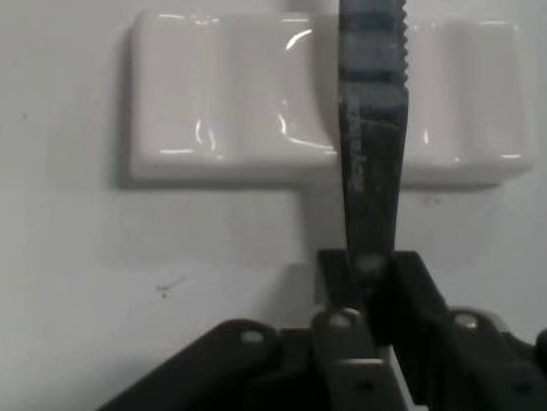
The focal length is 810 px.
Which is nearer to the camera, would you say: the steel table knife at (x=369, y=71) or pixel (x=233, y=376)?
pixel (x=233, y=376)
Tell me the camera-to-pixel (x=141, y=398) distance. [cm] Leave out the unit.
11.9
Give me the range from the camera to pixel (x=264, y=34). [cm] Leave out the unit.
20.2
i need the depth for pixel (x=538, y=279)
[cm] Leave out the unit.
22.7
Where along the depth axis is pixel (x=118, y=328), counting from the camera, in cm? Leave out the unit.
20.7
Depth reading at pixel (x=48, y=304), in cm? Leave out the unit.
20.4
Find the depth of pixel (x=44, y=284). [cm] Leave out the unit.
20.4
